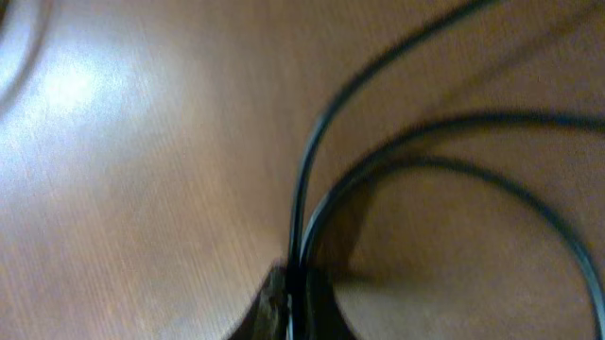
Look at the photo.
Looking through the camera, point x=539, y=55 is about 9 centimeters away.
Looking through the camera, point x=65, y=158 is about 12 centimeters away.
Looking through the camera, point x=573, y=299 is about 9 centimeters away.
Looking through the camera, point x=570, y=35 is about 9 centimeters away.
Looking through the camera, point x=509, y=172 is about 9 centimeters away.
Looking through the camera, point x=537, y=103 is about 9 centimeters away.
